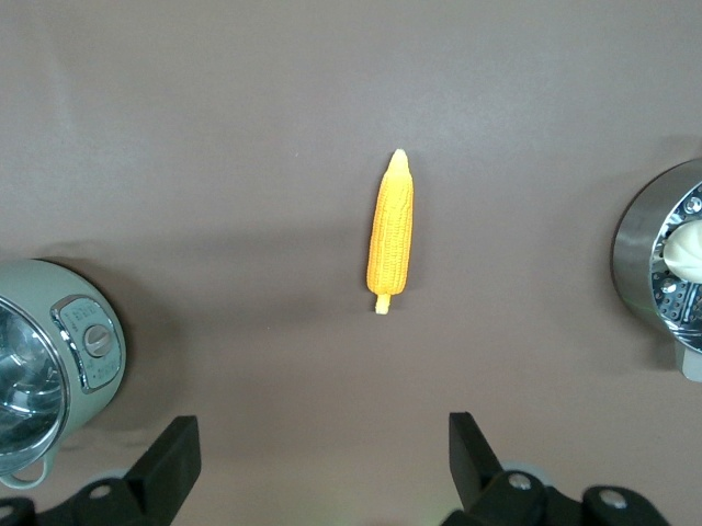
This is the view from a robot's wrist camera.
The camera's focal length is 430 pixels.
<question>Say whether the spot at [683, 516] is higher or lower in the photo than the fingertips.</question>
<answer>lower</answer>
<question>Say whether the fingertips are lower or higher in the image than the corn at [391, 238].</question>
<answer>lower</answer>
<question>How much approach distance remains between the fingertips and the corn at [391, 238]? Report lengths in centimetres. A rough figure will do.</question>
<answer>37</answer>
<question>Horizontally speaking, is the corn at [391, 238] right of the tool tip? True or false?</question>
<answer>true</answer>
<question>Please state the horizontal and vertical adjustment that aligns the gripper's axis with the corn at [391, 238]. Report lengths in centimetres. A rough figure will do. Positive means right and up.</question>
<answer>6, 5</answer>
